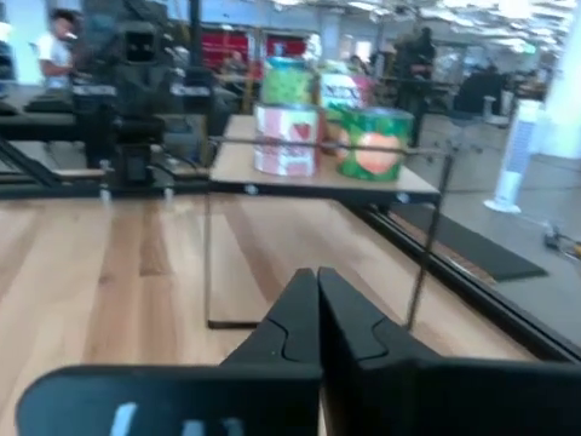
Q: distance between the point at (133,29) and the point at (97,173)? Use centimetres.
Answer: Somewhere around 33.6 centimetres.
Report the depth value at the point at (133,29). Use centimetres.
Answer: That's 52.0 centimetres.
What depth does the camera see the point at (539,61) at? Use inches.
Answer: Roughly 171.3 inches.
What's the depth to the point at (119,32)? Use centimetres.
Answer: Its depth is about 53.3 centimetres.
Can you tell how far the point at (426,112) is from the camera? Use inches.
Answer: Its depth is about 179.0 inches.
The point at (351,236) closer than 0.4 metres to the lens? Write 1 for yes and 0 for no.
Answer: 0
